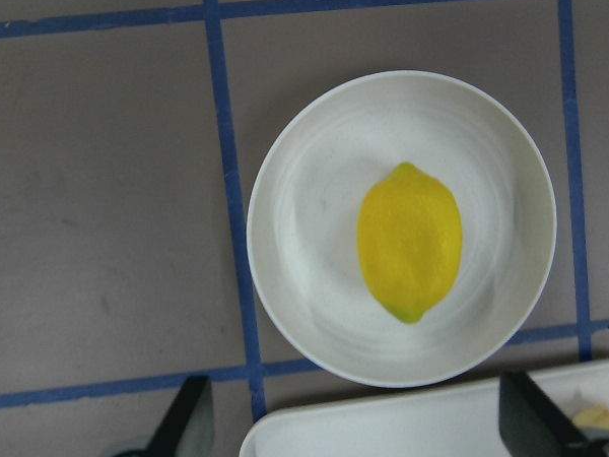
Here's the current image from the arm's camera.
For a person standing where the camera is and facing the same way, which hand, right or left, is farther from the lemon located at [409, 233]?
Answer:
left
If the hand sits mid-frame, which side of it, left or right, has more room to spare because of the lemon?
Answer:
left
